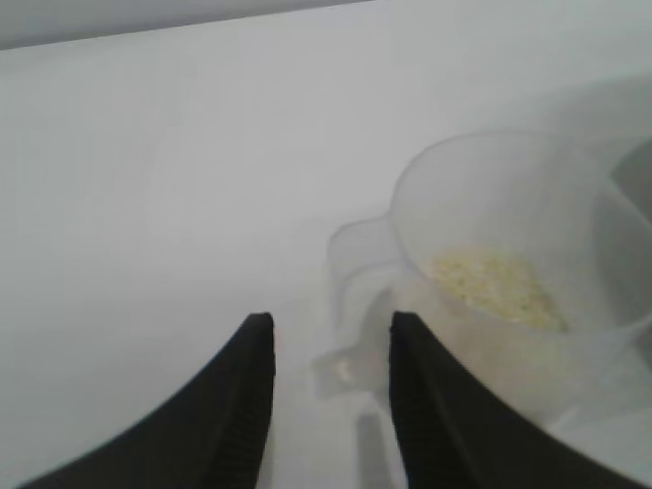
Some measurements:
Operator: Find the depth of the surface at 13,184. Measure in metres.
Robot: Approx. 0.265 metres
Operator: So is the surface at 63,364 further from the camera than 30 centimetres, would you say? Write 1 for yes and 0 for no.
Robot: 0
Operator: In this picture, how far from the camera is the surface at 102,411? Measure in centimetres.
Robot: Approx. 18.0 centimetres
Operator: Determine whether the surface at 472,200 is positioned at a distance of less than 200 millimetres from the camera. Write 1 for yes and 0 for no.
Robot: 0
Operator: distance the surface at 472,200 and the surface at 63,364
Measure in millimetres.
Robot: Approx. 182 millimetres
